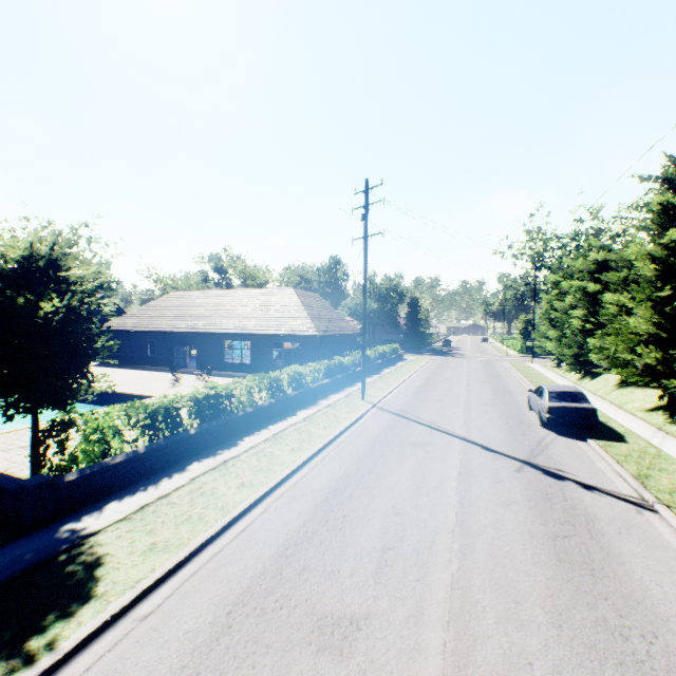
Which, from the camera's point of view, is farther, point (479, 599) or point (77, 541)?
point (77, 541)

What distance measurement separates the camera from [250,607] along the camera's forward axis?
16.5 feet

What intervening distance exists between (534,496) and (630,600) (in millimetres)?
3203

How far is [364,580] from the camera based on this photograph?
560cm

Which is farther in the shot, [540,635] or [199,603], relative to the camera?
[199,603]

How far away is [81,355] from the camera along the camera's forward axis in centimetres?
823

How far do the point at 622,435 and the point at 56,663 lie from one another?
56.0 ft

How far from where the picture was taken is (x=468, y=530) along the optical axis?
23.0 ft

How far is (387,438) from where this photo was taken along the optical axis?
12680 millimetres

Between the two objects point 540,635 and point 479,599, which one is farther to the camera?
point 479,599

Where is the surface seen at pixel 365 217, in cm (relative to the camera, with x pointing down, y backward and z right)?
(-656, -1833, 152)

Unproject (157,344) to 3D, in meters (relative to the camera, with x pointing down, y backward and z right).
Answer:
(0.66, -32.56, -17.35)

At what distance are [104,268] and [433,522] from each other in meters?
10.3

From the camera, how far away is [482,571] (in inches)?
229

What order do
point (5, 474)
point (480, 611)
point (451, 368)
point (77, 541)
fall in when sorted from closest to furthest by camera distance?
1. point (480, 611)
2. point (77, 541)
3. point (5, 474)
4. point (451, 368)

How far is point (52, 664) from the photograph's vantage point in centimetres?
407

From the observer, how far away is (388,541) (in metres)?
6.62

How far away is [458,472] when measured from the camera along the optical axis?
9.80 m

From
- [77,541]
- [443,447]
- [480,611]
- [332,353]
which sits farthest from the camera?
[332,353]

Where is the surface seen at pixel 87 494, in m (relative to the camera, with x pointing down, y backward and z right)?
(3.59, -7.73, -5.74)

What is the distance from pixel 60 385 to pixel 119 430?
5.96 feet

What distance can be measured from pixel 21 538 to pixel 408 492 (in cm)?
808

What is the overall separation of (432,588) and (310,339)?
21896 mm
